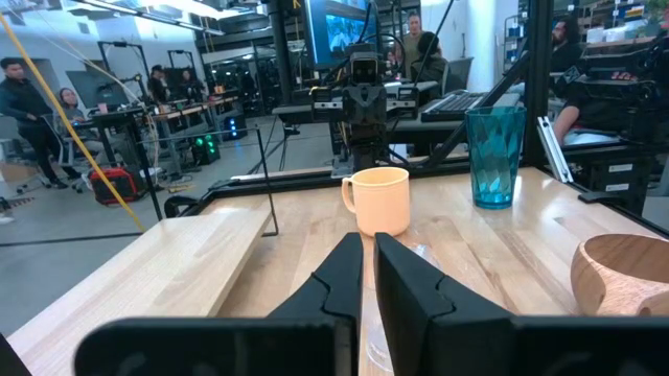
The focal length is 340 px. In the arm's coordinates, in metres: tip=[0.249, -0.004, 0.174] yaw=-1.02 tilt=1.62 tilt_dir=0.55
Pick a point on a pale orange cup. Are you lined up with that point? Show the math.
Pale orange cup: at (379, 205)
Where the gripper would land, going straight down: below the image
Gap right in the image ≈ 0.035 m
Gap up in the image ≈ 0.354 m
Image right, in the arm's axes = (cos(yaw), sin(yaw)) = (cos(-1.02), sin(-1.02)) = (0.523, -0.852)
Image up, in the arm's axes = (-sin(yaw), cos(yaw)) = (0.852, 0.523)
Move = gap right · image right + gap up · image up = 0.035 · (0.523, -0.852) + 0.354 · (0.852, 0.523) = (0.320, 0.155) m
Goal = tip + move = (0.249, -0.004) + (0.320, 0.155) = (0.569, 0.151) m
Distance to move = √(0.320² + 0.155²) = 0.356 m
Lined up (within 0.02 m)? 0.356 ≥ 0.02, so no
